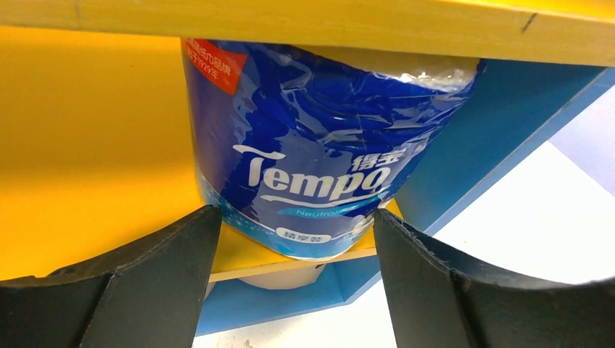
[request] Depth reading at the blue-wrapped roll at (319, 145)? Give it in mm. Answer in JSON.
[reply] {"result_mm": 94}
[request] Depth reading at the point at (209, 332)? Give it in mm. Answer in JSON.
[reply] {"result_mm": 255}
[request] Depth reading at the point at (504, 260)? Give it in mm. Answer in JSON.
[reply] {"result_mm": 367}
[request] Depth reading at the point at (159, 185)? Give it in mm. Answer in JSON.
[reply] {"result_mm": 167}
[request] Depth reading at the point at (395, 106)? Give it in mm. Answer in JSON.
[reply] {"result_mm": 82}
